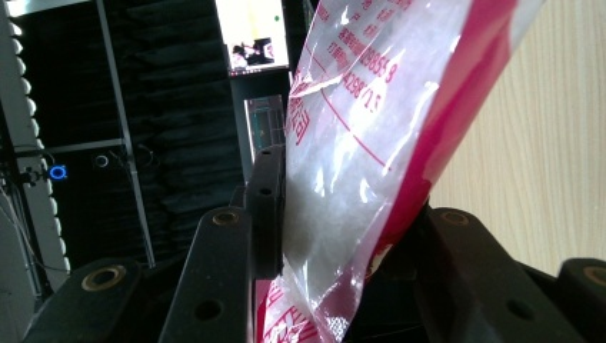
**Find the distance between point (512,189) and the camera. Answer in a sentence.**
It's roughly 29.8 centimetres from the lens.

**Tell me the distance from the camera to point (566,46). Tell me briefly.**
About 21.7 centimetres from the camera.

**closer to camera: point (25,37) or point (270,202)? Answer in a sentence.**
The nearer one is point (270,202).

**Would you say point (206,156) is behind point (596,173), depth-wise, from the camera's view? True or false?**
true

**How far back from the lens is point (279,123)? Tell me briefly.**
Close to 224.5 centimetres.

